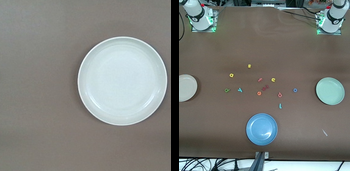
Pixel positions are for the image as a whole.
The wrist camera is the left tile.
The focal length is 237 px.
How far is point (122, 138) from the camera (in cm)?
58.0
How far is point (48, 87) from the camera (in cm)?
54.7
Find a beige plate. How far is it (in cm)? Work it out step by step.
Pixel: (122, 80)
Edges: (77, 81), (167, 81)
Apparent size = 167 − 77 = 90 px
Actual size ≈ 20.0 cm
Depth = focal length × actual size ÷ apparent size = 237 × 20.0 ÷ 90 = 52.7 cm
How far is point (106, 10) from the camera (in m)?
0.510
